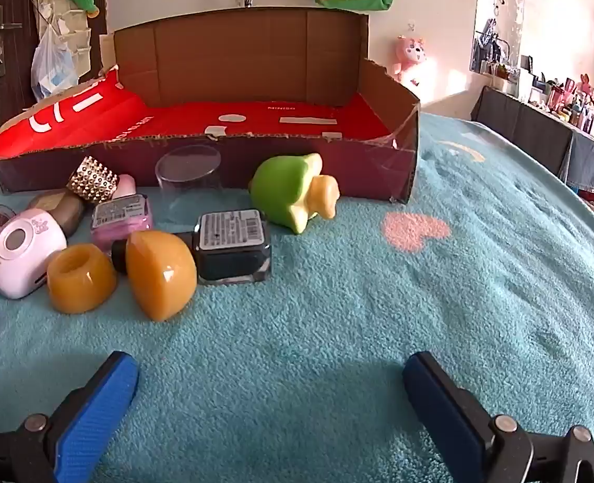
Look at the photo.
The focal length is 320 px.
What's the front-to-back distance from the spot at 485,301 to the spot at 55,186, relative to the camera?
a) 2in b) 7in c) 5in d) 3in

d)

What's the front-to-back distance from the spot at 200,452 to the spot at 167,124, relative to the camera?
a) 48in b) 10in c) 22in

b)

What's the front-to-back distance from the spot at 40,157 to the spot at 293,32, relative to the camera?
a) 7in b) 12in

a)

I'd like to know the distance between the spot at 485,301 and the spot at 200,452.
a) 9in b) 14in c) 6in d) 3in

c)

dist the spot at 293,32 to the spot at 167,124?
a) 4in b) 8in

b)

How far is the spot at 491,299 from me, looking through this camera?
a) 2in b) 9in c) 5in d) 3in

c)

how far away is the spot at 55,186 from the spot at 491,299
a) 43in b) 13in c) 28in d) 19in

b)

